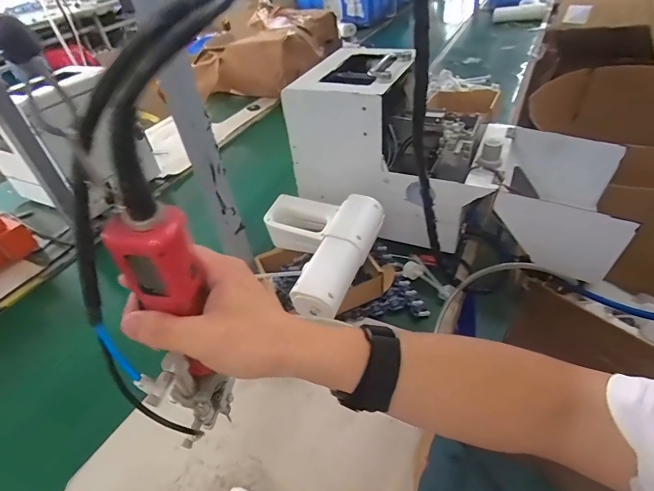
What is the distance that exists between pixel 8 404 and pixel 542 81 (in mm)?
2698

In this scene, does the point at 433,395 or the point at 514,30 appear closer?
the point at 433,395

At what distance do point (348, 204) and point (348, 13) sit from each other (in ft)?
6.01

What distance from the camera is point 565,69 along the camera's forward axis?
2.09 metres

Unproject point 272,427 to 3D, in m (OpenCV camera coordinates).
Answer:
(-0.068, 0.225, 0.478)

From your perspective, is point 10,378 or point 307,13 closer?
point 10,378

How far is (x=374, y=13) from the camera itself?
6.704 ft

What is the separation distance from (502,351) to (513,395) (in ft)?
0.12

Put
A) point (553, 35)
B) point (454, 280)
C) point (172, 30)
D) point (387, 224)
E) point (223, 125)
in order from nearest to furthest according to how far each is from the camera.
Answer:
point (172, 30) → point (454, 280) → point (387, 224) → point (223, 125) → point (553, 35)

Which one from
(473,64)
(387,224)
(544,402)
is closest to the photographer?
(544,402)

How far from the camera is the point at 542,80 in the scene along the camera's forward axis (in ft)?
7.30

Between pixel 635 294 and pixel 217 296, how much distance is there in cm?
121.0

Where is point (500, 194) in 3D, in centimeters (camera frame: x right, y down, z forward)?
(25.0, -7.3, 56.1)

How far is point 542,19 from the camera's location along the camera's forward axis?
82.70 inches

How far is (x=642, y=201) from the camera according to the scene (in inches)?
35.77

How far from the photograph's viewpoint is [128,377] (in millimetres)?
250

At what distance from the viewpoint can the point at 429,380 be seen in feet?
0.96

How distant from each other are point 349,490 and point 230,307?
314mm

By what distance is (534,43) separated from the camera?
1.75 m

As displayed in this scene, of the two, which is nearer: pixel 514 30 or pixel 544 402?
pixel 544 402

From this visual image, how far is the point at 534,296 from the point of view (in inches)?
29.98

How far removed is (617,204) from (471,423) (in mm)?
903

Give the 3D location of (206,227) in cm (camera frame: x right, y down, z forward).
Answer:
(-17.5, -2.7, 56.0)
